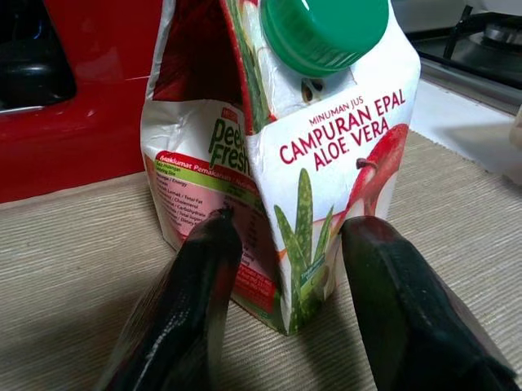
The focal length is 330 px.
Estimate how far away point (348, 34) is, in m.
0.076
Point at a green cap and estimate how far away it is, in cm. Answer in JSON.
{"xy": [323, 32], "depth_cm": 7.2}
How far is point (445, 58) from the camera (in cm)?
32.5
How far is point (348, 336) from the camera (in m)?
0.107
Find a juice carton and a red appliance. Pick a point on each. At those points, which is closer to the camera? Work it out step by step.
Juice carton: at (276, 170), depth: about 8.5 cm
Red appliance: at (74, 106), depth: about 16.2 cm
Comparison: 8.5 < 16.2
Answer: juice carton
